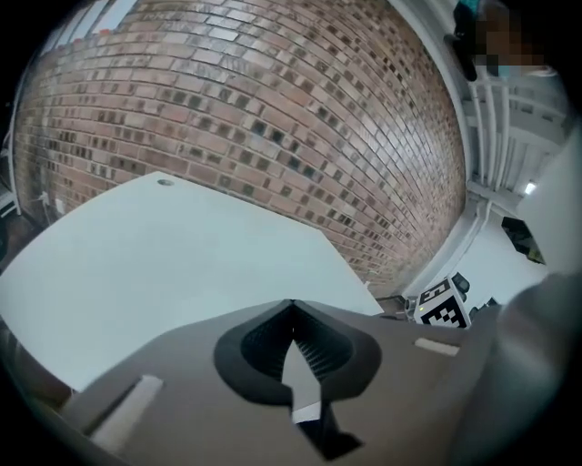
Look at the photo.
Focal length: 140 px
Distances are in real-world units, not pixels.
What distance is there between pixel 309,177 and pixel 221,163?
about 0.370 m
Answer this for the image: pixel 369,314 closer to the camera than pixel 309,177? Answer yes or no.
yes
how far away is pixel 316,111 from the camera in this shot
about 0.438 m
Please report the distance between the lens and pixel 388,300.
about 2.098 m
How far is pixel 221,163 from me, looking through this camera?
about 0.457 m
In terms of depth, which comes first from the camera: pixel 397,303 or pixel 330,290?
pixel 330,290
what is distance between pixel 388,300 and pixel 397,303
about 0.384 m
